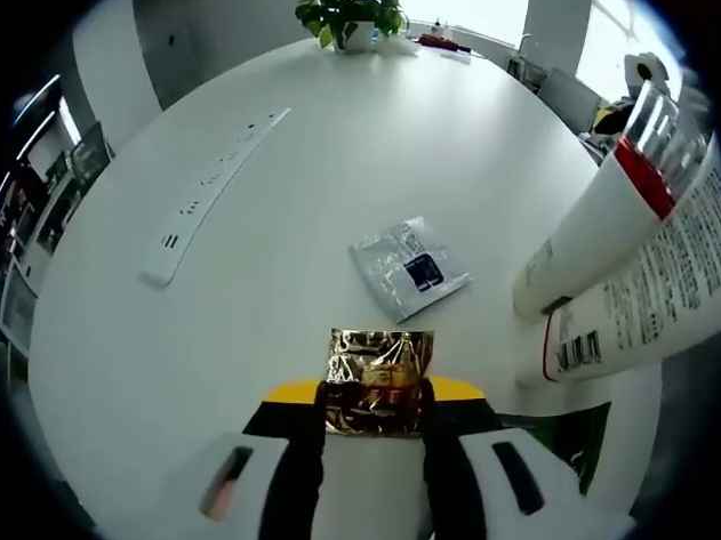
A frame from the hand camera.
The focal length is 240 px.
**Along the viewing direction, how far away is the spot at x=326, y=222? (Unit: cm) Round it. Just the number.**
18

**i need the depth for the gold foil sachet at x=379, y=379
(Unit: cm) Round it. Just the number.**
12

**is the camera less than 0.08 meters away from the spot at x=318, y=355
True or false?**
false

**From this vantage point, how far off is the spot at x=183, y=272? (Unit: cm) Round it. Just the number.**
16

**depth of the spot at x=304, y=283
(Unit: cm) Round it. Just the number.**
15

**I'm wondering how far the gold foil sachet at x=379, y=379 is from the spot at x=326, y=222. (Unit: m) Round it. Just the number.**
0.12

